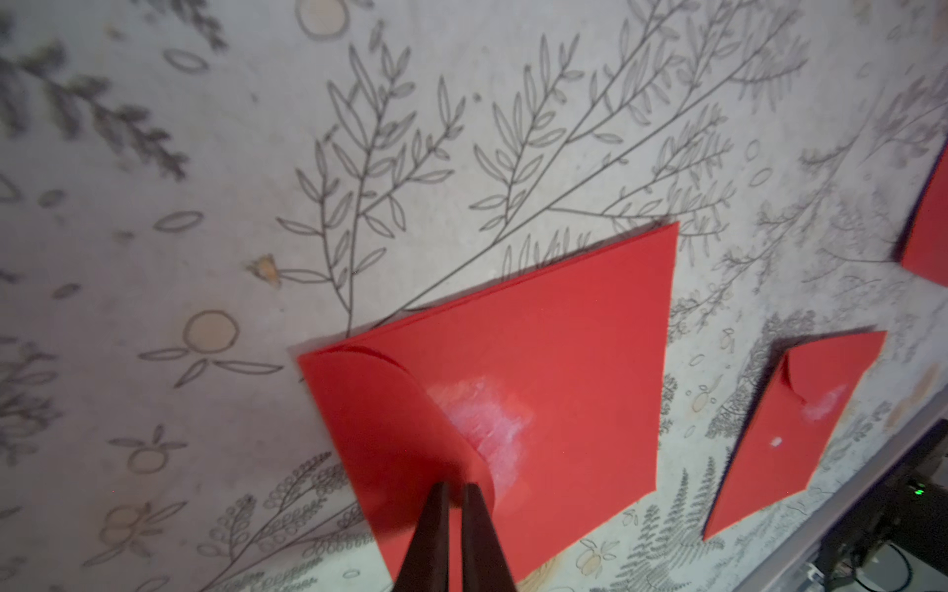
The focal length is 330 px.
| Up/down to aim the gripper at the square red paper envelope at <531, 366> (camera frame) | up |
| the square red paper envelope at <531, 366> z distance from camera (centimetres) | 9.2 |
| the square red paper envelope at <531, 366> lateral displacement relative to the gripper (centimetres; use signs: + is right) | +1.9 |
